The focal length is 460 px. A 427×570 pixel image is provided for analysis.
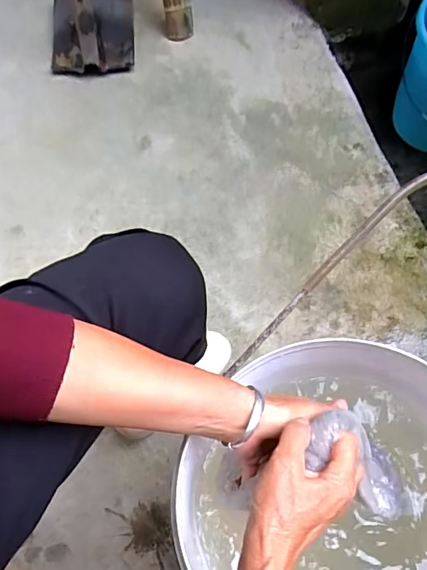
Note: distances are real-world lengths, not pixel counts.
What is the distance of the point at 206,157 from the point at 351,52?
663mm

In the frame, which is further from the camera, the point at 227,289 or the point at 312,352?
the point at 227,289

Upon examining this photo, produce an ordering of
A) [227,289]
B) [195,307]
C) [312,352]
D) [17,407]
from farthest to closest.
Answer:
1. [227,289]
2. [312,352]
3. [195,307]
4. [17,407]

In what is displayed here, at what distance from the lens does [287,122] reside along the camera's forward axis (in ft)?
3.66

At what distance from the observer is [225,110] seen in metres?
1.13

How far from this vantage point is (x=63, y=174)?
973mm

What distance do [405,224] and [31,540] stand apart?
2.959 ft

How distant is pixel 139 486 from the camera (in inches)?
28.20

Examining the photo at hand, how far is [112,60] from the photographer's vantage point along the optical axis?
116.5 cm

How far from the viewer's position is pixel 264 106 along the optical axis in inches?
44.92

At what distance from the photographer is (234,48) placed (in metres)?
1.18

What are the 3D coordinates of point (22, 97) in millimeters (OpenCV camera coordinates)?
(-424, -403, 1164)

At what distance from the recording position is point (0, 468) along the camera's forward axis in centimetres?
34.1

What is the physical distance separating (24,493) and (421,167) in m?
1.35

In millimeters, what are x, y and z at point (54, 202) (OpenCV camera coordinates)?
(-301, -146, 950)

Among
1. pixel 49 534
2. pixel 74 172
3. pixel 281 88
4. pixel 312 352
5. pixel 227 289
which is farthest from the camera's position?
pixel 281 88

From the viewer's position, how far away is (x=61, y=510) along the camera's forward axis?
27.89 inches

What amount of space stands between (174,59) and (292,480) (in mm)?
1092

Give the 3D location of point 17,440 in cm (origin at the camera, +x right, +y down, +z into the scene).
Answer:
(-14.9, 12.0, 34.7)

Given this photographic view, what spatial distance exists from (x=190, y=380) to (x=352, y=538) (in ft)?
0.82

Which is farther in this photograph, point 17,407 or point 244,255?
point 244,255

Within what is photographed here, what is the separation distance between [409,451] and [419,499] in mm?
52
